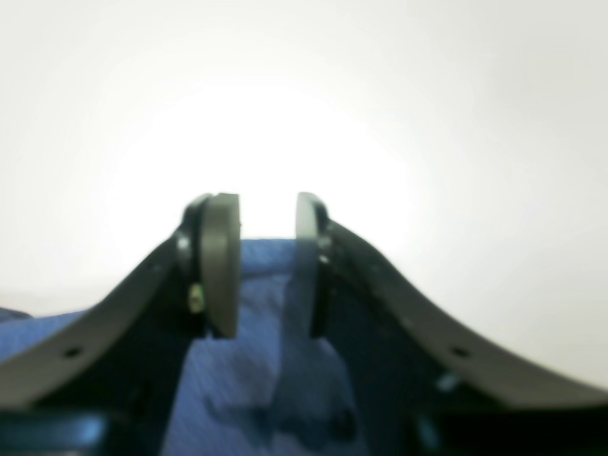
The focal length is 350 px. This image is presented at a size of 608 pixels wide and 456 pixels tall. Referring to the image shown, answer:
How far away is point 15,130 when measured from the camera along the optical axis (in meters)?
0.284

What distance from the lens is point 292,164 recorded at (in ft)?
0.769

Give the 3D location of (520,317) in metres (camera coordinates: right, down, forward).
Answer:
(0.118, 0.049, 0.195)

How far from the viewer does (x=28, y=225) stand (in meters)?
0.267

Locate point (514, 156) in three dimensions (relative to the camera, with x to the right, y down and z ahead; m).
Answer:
(0.123, -0.042, 0.211)

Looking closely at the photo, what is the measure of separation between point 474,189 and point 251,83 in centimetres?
16.6

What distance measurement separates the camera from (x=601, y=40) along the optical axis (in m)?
0.215

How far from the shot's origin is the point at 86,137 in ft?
0.883

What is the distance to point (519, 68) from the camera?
0.220m

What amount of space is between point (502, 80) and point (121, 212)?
0.894 ft

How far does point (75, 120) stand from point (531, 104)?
33.0cm

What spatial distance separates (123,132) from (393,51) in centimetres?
20.7

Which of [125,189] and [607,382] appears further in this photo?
[125,189]

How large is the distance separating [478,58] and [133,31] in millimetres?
262

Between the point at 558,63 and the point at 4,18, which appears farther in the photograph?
the point at 4,18

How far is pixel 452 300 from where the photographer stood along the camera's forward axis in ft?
0.665

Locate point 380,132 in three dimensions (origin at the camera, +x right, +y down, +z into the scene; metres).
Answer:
(0.049, -0.062, 0.228)

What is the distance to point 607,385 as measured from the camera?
184 mm

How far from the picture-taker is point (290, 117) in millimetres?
241

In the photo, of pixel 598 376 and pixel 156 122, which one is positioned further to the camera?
pixel 156 122

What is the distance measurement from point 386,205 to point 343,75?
0.096m
